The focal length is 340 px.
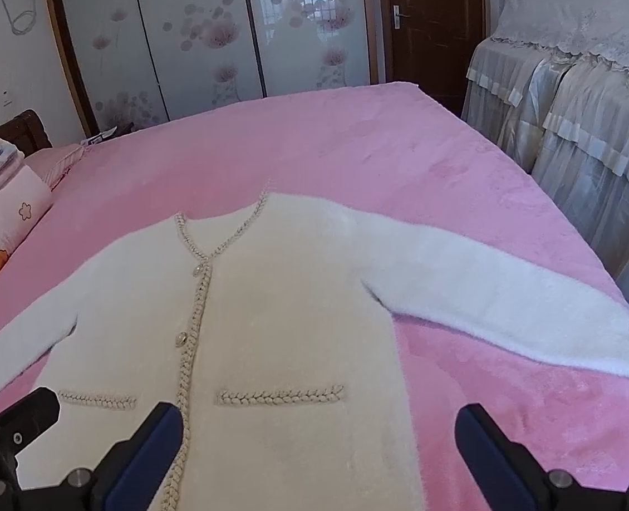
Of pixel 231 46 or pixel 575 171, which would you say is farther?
pixel 231 46

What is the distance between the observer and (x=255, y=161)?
0.891 m

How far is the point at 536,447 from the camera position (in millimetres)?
279

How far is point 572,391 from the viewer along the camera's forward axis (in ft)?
1.040

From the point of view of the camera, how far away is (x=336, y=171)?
2.523ft

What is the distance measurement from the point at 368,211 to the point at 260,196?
24.6 centimetres

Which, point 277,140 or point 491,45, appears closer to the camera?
point 277,140

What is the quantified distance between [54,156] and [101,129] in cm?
105.7

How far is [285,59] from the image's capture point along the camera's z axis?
1994 mm

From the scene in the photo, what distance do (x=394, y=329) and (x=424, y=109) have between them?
97.5 cm

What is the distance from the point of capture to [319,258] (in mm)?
513

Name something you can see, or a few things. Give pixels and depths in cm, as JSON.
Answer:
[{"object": "pink bed", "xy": [318, 147], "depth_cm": 89.9}, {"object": "white fluffy cardigan", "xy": [273, 364], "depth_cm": 38.3}]

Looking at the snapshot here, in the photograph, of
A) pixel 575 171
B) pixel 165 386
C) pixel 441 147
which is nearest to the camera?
pixel 165 386

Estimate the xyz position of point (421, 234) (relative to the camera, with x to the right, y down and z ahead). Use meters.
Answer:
(0.173, -0.038, 0.539)

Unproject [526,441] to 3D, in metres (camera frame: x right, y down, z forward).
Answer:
(0.243, 0.199, 0.289)

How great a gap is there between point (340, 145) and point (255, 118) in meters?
0.529

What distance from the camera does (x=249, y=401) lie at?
13.62 inches

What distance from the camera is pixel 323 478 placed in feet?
0.890
